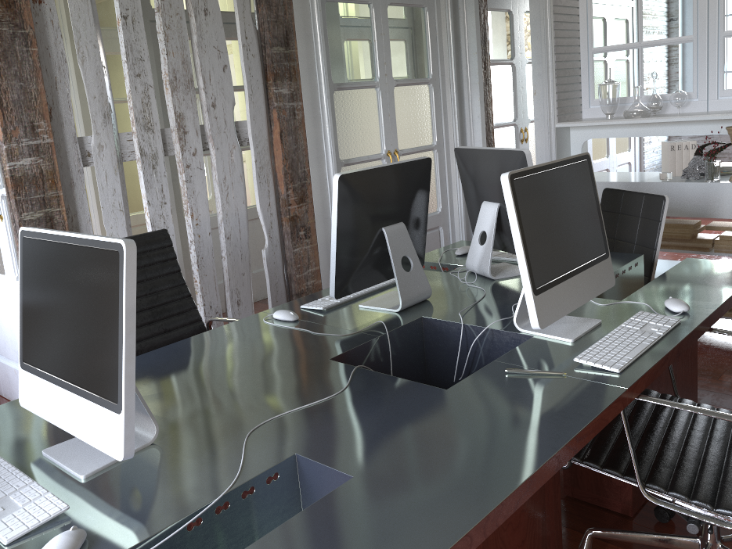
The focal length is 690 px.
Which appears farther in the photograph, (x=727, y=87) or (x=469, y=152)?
(x=727, y=87)

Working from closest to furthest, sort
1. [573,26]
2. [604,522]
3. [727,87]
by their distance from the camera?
[604,522] → [727,87] → [573,26]

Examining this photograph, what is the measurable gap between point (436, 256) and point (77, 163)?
1.53 m

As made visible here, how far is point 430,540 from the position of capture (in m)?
1.13

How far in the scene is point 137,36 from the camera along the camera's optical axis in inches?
110

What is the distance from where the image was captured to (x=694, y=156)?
12.5ft

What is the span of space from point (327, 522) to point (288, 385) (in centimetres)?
62

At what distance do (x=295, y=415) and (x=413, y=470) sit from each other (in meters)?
0.38

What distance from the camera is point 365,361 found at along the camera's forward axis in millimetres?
2060

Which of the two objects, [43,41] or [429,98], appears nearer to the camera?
[43,41]

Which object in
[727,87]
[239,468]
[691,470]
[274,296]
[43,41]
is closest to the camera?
[239,468]

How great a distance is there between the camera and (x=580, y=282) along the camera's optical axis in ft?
6.49

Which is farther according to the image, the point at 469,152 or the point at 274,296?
the point at 274,296

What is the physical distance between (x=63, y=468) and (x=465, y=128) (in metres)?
3.58

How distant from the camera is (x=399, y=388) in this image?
1.71 m

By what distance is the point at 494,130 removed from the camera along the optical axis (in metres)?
4.89

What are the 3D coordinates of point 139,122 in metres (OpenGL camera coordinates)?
(-0.94, 0.63, -2.84)

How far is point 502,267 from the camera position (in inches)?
107

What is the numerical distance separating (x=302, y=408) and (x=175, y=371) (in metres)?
0.50

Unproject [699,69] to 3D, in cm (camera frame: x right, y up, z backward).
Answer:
(185, 113, -380)

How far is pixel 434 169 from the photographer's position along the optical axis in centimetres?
440

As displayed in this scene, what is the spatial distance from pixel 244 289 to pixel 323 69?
1188 millimetres

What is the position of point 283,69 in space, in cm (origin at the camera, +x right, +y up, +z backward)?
(-40, 100, -333)
